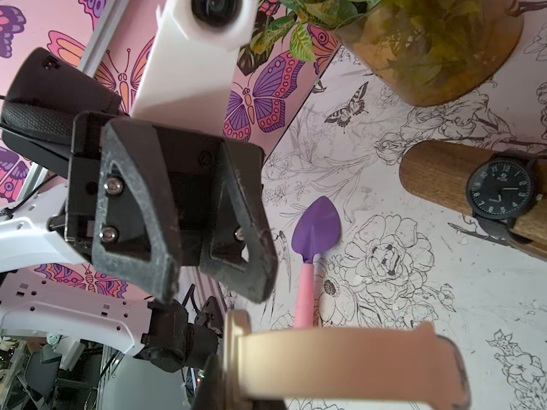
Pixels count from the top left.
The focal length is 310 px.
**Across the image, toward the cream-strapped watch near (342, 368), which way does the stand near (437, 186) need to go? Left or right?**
left

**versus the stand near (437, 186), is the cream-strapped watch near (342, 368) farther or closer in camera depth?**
closer

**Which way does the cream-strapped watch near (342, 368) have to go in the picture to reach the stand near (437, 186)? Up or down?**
up

